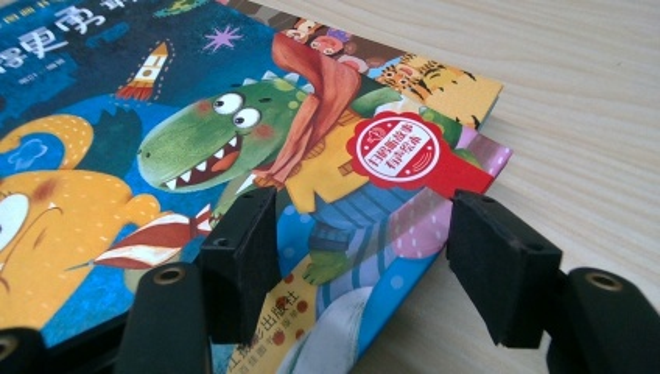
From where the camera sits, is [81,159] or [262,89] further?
[262,89]

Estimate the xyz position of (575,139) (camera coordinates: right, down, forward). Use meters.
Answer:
(0.122, -0.023, 0.167)

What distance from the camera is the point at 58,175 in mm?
114

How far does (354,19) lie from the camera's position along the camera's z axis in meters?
0.24

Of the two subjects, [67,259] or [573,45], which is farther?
[573,45]

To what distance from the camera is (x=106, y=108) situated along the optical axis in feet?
0.47

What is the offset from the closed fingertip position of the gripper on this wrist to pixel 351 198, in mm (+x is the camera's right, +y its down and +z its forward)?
(-2, -3, -11)

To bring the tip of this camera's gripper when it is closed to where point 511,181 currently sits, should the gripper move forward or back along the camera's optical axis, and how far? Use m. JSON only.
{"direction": "forward", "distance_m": 0.046}

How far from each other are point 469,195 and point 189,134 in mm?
98

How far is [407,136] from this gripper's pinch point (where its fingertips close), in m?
0.03

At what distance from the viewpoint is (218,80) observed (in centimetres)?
15.0

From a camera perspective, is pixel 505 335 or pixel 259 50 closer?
pixel 505 335

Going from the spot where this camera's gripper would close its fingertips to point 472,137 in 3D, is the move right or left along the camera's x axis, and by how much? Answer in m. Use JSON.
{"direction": "right", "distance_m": 0.040}

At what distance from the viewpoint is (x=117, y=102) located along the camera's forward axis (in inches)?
5.68

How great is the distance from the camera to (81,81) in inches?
6.31

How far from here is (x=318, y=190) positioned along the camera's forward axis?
103 mm

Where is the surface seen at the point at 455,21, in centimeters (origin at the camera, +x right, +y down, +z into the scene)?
(8.5, -11.2, 22.7)

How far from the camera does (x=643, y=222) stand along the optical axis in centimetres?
14.1

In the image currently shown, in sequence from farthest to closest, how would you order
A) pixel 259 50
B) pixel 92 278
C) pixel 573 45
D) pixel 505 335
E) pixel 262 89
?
pixel 573 45 > pixel 259 50 > pixel 262 89 > pixel 92 278 > pixel 505 335

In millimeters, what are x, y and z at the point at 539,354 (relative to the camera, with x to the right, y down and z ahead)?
(68, 55, 109)

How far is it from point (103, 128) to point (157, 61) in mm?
50

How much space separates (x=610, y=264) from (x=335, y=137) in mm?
121

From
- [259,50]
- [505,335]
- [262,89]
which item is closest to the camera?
[505,335]

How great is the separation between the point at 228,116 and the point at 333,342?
0.09 metres

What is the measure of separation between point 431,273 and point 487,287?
68mm

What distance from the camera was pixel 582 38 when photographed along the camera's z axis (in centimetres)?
20.5

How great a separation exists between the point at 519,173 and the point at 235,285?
0.15 m
